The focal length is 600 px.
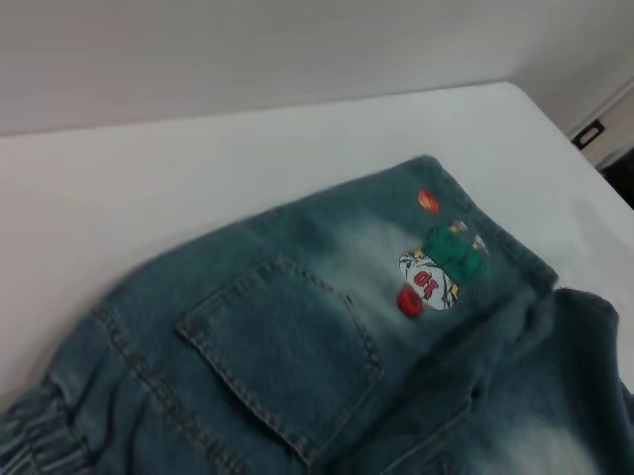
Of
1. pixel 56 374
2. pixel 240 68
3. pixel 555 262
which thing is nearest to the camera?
pixel 56 374

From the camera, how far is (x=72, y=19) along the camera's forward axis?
35.1cm

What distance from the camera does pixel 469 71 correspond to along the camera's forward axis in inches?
29.35

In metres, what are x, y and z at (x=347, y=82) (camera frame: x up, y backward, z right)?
(0.157, -0.599, 0.036)

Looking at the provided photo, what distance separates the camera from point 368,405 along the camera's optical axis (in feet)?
1.325

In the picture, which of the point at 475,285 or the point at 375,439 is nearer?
the point at 375,439

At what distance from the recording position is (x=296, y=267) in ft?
1.460

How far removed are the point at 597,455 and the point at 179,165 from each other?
397 millimetres

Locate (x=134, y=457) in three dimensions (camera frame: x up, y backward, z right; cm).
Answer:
(-11.0, -30.9, -8.9)

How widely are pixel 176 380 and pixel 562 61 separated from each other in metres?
0.806

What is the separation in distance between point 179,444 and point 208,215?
0.174 metres

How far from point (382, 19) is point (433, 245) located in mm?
205

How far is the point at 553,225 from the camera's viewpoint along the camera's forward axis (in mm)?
680

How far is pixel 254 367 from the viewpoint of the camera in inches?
14.78

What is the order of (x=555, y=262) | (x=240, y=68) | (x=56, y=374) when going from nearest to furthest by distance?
(x=56, y=374) < (x=240, y=68) < (x=555, y=262)

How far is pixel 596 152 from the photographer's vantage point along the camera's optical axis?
2.423 metres

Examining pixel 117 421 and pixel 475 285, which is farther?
pixel 475 285

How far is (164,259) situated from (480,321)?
27.4 centimetres

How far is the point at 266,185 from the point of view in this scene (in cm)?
49.2

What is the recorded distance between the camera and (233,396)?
35.7 centimetres

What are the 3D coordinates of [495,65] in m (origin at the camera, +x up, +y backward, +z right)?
(0.225, -0.778, 0.237)

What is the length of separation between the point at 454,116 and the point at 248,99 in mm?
305

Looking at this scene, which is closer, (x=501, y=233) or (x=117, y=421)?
(x=117, y=421)
